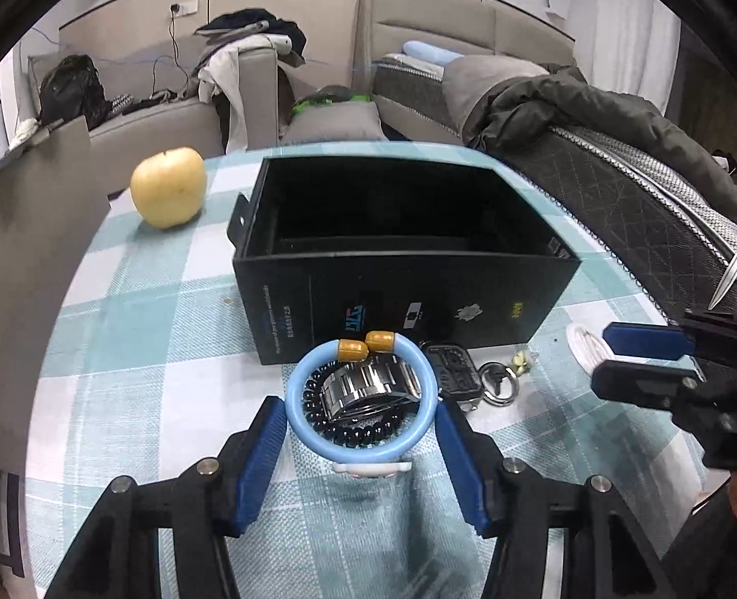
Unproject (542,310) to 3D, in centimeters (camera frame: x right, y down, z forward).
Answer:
(10.8, 0.5, 17.2)

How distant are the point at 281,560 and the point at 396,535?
0.170 ft

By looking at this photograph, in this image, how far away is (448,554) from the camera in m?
0.101

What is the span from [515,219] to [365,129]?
4.203 ft

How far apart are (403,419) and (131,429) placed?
144 millimetres

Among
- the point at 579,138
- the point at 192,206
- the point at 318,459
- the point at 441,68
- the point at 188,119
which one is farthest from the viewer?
the point at 441,68

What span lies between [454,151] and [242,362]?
1.553 ft

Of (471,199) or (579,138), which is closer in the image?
(471,199)

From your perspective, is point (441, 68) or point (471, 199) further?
point (441, 68)

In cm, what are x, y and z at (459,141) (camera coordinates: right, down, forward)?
(31.0, -54.4, 94.1)

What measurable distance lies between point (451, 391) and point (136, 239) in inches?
11.74

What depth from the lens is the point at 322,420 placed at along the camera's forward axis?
0.126 metres

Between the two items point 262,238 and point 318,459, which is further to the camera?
point 262,238

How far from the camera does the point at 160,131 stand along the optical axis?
89.8 cm

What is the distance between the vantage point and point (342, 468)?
10.0 cm

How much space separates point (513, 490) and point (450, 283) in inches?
3.63

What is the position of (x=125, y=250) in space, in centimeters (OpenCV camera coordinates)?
(-22.5, -5.2, 22.6)

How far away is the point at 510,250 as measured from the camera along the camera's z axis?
8.24 inches

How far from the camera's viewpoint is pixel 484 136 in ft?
2.284

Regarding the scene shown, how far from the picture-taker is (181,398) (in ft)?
0.461

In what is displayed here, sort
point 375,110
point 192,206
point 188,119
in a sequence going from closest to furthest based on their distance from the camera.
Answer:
point 192,206 < point 188,119 < point 375,110

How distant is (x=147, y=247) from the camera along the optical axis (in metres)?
0.230

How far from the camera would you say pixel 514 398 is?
16.1cm
